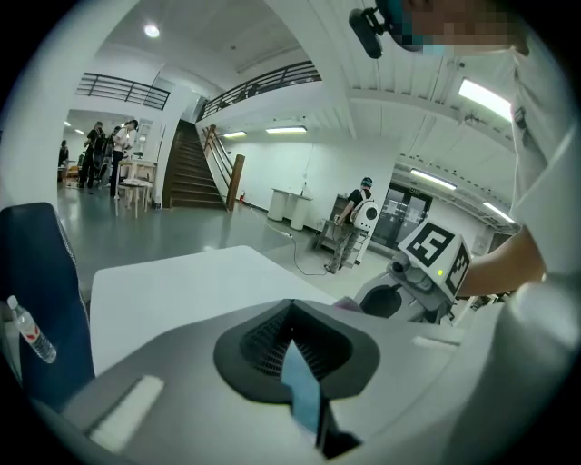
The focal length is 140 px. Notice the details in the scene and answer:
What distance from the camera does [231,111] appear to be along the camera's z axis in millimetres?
3088

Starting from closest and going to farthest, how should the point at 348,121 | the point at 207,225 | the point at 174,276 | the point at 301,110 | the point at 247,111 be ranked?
the point at 174,276 → the point at 207,225 → the point at 348,121 → the point at 301,110 → the point at 247,111

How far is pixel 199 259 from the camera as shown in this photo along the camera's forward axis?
17.57 inches

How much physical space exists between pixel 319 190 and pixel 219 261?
10.043 ft

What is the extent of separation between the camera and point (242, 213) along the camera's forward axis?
3.086m

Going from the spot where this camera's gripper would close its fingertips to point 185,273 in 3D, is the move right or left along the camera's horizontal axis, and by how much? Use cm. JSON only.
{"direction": "left", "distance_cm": 33.2}

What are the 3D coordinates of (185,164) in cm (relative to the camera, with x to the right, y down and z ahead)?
(-269.8, -171.6, 283.9)

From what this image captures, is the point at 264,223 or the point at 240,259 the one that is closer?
the point at 240,259

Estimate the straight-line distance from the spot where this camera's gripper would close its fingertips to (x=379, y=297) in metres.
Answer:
0.154

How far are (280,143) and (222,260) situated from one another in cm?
410.2

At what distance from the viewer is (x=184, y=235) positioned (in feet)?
4.504

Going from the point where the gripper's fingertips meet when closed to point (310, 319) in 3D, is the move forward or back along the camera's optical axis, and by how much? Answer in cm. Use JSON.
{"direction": "back", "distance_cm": 3.2}

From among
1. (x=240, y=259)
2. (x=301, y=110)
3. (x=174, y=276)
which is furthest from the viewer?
(x=301, y=110)

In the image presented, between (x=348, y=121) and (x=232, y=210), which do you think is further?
(x=232, y=210)

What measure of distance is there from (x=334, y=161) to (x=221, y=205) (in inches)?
111.86

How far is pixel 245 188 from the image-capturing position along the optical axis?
439.0 centimetres

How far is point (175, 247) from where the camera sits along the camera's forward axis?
3.674 ft

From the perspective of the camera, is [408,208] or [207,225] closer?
[207,225]

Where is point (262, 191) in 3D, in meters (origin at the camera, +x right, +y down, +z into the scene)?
(-0.825, -1.215, 4.037)

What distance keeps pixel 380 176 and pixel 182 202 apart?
159.60 inches

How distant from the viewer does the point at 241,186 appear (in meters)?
4.478

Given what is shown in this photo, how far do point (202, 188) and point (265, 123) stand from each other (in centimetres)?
263.5

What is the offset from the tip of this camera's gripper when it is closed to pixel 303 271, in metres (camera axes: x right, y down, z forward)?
(0.202, 0.561, 1.928)

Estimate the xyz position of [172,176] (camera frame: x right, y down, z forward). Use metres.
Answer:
(-1.989, -0.926, 1.821)

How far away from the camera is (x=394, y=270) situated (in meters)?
0.168

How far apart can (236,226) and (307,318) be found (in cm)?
226.2

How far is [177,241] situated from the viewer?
4.031 ft
